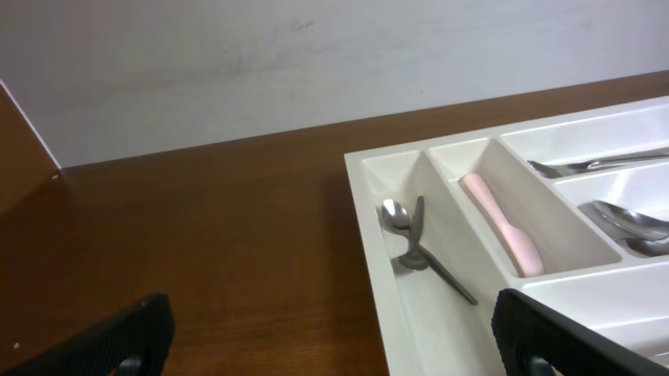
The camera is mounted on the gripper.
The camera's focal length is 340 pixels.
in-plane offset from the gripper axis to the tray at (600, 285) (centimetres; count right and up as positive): [17.5, -8.2]
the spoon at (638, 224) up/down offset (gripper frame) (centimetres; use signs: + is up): -7.9
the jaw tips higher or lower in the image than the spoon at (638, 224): lower
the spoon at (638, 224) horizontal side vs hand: right
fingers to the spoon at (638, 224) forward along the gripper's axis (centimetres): 17.2
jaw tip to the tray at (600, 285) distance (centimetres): 21.7
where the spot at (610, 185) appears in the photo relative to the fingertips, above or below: above
